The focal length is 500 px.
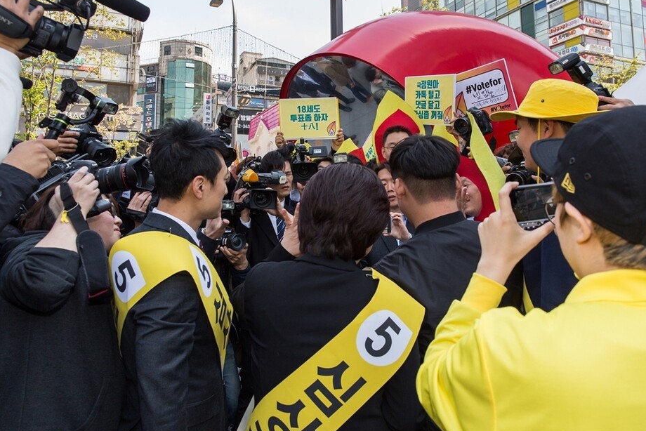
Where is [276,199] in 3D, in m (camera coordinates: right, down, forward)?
(-0.28, -0.10, 2.99)

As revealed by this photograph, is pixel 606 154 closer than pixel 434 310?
Yes

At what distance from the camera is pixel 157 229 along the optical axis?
211 centimetres

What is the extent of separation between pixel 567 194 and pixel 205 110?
88.8ft

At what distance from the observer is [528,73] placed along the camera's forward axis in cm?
536

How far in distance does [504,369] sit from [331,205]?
3.21 feet

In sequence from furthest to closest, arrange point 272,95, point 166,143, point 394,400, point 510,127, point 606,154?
point 272,95 > point 510,127 > point 166,143 > point 394,400 > point 606,154

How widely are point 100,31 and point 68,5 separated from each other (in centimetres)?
1370

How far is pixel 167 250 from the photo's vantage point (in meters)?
1.98

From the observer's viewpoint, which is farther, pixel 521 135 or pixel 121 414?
pixel 521 135

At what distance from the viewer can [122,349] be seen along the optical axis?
1.99 meters

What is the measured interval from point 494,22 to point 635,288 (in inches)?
229

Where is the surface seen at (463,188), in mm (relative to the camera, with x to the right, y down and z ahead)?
(1085, -209, 3822)

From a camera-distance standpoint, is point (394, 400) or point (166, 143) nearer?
point (394, 400)

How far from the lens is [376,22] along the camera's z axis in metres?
6.07

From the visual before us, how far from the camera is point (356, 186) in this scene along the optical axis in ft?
6.28

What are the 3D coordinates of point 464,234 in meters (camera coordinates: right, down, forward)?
(0.62, 0.08, 2.16)

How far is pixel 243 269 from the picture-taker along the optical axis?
9.77 ft

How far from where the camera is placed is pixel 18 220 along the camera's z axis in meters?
2.46

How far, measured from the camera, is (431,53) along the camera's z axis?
17.9 feet

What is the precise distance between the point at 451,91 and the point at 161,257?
12.3 feet

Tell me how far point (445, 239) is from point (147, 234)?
1258mm

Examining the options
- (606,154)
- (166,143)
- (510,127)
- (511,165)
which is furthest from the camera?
(510,127)
